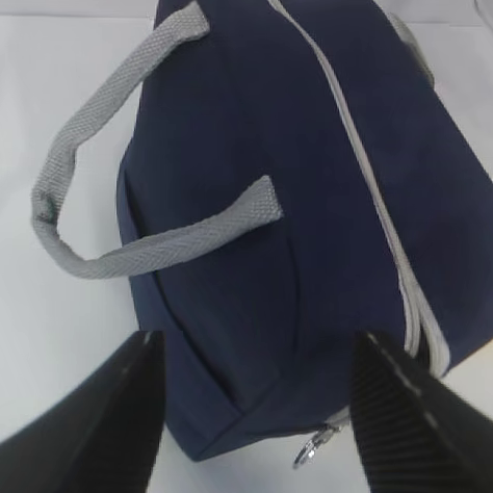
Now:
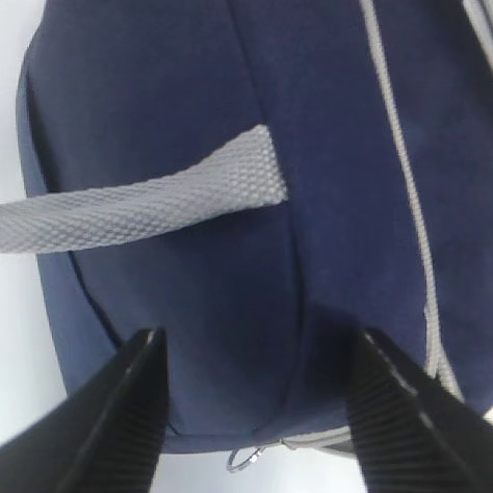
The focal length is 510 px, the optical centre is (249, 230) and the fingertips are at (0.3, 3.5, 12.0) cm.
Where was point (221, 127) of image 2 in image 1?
[241, 180]
